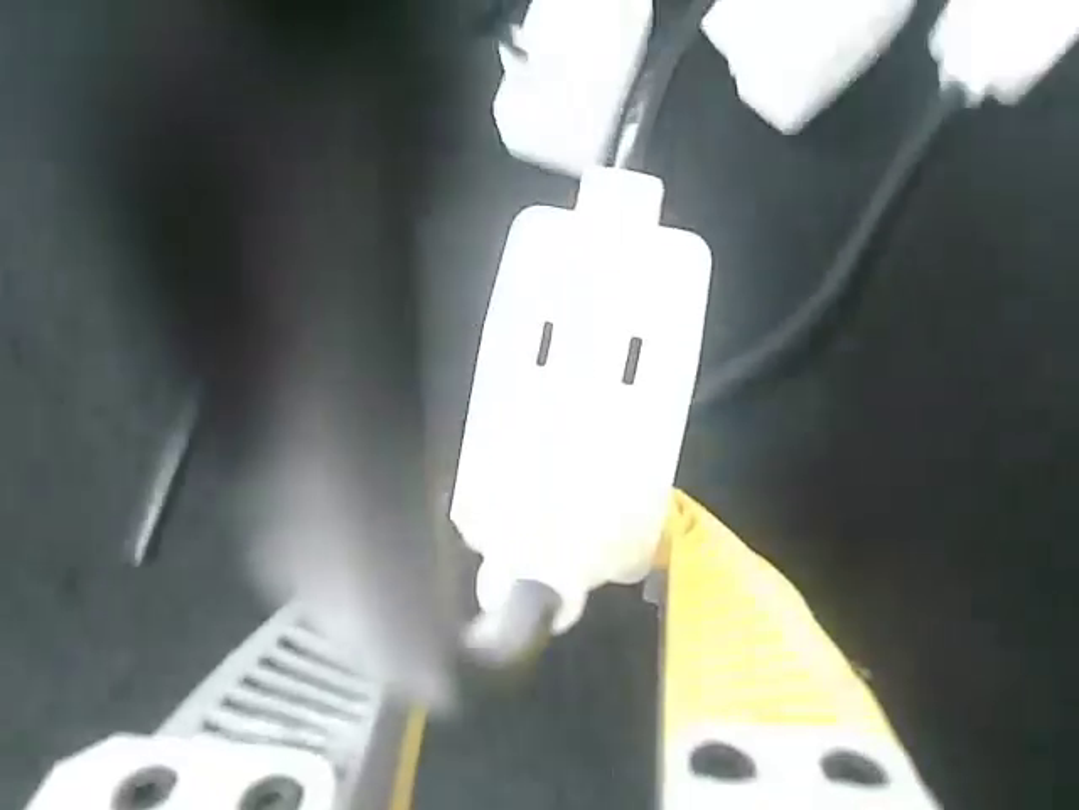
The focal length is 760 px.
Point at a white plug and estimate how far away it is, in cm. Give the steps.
Position in the image: (594, 328)
Edges: (543, 583), (625, 171)
Apparent size = √((625 - 543)² + (583 - 171)²) = 420 px
Real size ≈ 6.2 cm
Depth = focal length × real size / apparent size = 760 × 6.2 / 420 = 11.2 cm
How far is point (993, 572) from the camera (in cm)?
19.0
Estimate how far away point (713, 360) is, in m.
0.204
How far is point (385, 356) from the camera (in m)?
0.215
